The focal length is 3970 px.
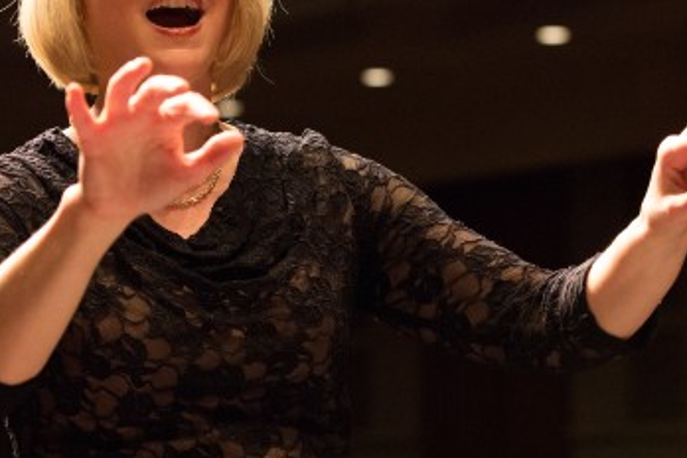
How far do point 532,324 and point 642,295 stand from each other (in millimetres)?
140

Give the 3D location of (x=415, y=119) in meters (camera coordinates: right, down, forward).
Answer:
(0.41, -0.62, 22.49)

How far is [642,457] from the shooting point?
19853 millimetres

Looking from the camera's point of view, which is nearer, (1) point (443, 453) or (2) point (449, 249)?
(2) point (449, 249)

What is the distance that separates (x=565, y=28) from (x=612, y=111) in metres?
2.78

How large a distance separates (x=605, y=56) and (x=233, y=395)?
646 inches

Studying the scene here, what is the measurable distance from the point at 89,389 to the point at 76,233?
48 centimetres

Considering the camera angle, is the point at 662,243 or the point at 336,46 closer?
the point at 662,243

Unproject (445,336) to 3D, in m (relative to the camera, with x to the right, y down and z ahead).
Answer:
(0.08, 0.08, 3.11)

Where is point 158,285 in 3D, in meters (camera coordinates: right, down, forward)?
(-0.14, 0.04, 2.91)

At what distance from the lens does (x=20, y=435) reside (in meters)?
2.89

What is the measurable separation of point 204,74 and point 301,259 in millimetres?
176

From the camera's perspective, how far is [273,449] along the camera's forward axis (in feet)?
9.49

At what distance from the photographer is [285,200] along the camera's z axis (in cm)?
315

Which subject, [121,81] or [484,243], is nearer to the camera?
[121,81]

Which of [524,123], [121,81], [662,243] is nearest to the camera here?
[121,81]

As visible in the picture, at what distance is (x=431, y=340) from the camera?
10.4ft

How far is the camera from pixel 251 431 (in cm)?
289

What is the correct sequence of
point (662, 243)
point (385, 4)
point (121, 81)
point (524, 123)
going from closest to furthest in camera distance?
point (121, 81) < point (662, 243) < point (385, 4) < point (524, 123)

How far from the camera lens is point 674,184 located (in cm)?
285

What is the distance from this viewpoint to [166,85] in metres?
2.33

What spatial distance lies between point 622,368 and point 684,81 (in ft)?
5.31

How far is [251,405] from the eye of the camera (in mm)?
2885
